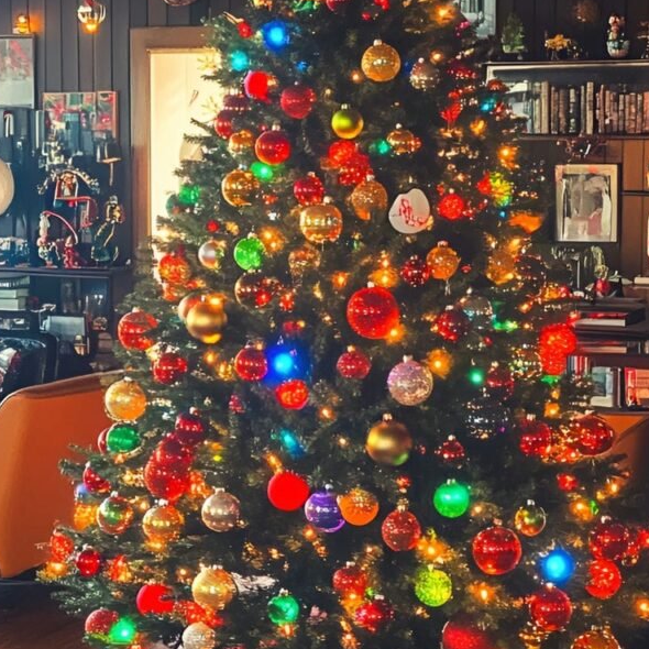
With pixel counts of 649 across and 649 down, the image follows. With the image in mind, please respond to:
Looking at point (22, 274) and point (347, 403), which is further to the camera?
point (22, 274)

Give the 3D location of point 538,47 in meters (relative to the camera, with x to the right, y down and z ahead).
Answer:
(0.95, -1.23, 5.98)

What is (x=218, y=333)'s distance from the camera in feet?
10.7

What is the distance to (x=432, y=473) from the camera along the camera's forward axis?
3237mm

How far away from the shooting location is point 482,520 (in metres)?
3.16

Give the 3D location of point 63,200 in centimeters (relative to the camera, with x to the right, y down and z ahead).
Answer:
(-136, -64, 692)

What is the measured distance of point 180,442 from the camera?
332cm

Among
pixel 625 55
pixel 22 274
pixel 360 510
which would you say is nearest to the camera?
pixel 360 510

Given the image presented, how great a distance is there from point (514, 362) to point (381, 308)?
0.44 metres

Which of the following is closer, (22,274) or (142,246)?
(142,246)

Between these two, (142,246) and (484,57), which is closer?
(142,246)

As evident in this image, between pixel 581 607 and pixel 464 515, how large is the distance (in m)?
0.41

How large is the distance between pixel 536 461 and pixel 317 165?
0.90 m

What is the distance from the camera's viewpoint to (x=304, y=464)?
3221mm

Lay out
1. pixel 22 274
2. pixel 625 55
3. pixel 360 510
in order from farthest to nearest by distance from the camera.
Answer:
1. pixel 22 274
2. pixel 625 55
3. pixel 360 510

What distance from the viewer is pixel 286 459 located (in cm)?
322

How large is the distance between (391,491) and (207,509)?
435mm

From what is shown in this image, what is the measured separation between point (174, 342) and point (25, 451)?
1.18 m

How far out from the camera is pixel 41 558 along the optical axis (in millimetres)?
4509

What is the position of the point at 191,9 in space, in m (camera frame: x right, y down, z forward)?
(-0.66, -1.58, 6.64)

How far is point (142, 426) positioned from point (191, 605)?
46 centimetres

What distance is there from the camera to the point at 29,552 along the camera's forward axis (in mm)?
4490

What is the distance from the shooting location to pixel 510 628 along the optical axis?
10.6 ft
